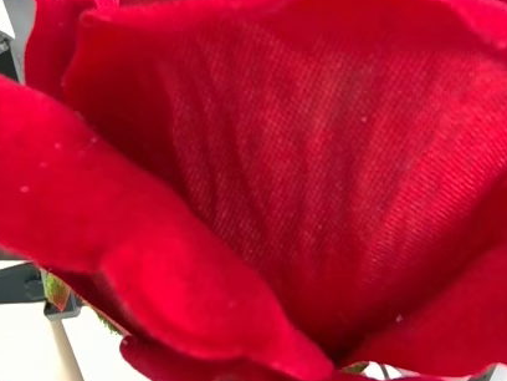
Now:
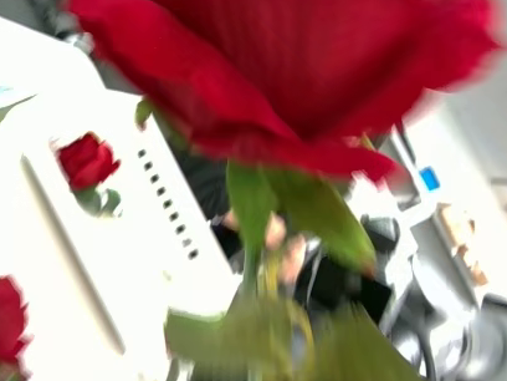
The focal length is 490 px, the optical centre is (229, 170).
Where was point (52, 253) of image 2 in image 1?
[47, 349]
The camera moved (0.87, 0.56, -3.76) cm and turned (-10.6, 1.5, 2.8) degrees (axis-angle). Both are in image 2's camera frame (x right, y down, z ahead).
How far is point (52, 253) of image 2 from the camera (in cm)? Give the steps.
Same point in image 1: (47, 349)
Lens distortion: small
Without the rotation = (47, 349) rotated by (10.6, -1.5, -2.8) degrees = (48, 261)
Disparity in y = 261 − 253 = 8 px, too small to triangulate
Depth by eye ≈ 59.6 cm
